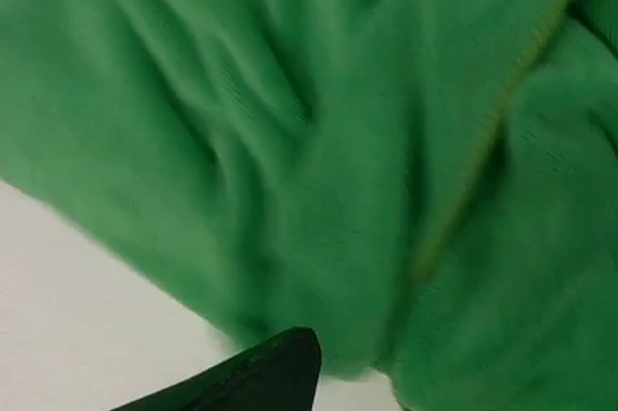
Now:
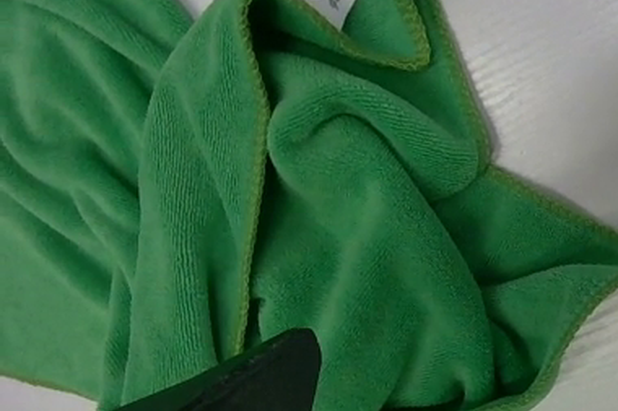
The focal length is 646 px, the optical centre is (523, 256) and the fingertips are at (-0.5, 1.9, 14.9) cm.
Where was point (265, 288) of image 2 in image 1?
[444, 263]
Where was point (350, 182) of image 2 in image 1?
[574, 185]
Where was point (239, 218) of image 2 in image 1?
[449, 170]
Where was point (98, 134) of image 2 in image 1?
out of view
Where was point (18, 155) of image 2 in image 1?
out of view
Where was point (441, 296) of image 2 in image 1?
[599, 336]
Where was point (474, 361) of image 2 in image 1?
[597, 407]
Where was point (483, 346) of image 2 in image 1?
[615, 397]
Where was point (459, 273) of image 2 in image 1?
out of view
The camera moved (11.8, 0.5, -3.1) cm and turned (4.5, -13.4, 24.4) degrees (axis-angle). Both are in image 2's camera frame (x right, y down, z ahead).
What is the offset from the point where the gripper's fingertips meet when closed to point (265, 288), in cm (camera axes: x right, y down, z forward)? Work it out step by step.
Match in image 1: (444, 263)
Lens distortion: small
With the camera's turn undone = (444, 263) rotated by (-4.5, 13.4, -24.4) degrees = (612, 313)
Disparity in x = 612 - 265 = 347 px
Pixels from centre = 612 - 523 = 89 px
Depth = (focal length · move right - pixels from centre · move ahead) / disparity = (646 · 11.8 - 89 · (-3.1)) / 347 = (7622.8 - (-275.9)) / 347 = 7898.7 / 347 = 22.8 cm
Right of the camera = (x - centre x) · depth / focal length = (265 - 523) · 22.8 / 646 = -9.1 cm
Down from the camera = (y - centre y) · depth / focal length = (288 - 256) · 22.8 / 646 = 1.1 cm
From the fingertips = (right, down, depth) - fingertips = (-9.1, 1.1, 22.8) - (-0.5, 1.9, 14.9) = (-8.6, -0.8, 7.9) cm
Between the fingers? no
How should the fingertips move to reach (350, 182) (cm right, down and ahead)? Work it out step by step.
Match in image 1: (574, 185)
Lens distortion: small
With the camera's turn undone = (574, 185) rotated by (-4.5, 13.4, -24.4) degrees = (701, 185)
Disparity in x = 701 - 350 = 351 px
Pixels from centre = 701 - 523 = 178 px
Depth = (focal length · move right - pixels from centre · move ahead) / disparity = (646 · 11.8 - 178 · (-3.1)) / 351 = (7622.8 - (-551.8)) / 351 = 8174.6 / 351 = 23.3 cm
Right of the camera = (x - centre x) · depth / focal length = (350 - 523) · 23.3 / 646 = -6.2 cm
Down from the camera = (y - centre y) · depth / focal length = (182 - 256) · 23.3 / 646 = -2.7 cm
From the fingertips = (right, down, depth) - fingertips = (-6.2, -2.7, 23.3) - (-0.5, 1.9, 14.9) = (-5.7, -4.6, 8.4) cm
Between the fingers? no
